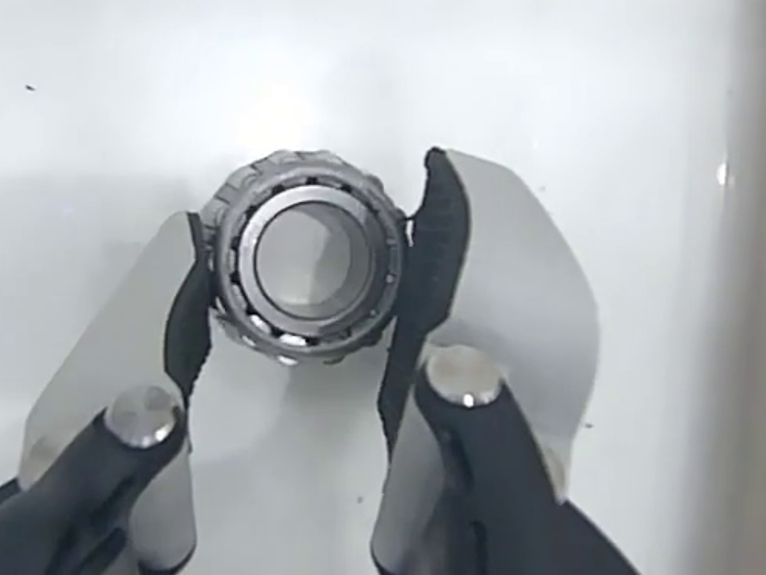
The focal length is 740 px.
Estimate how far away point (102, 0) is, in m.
0.135
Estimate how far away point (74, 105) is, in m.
0.135
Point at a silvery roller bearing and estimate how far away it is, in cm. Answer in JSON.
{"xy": [309, 238], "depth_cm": 12.4}
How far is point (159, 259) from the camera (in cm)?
11.4
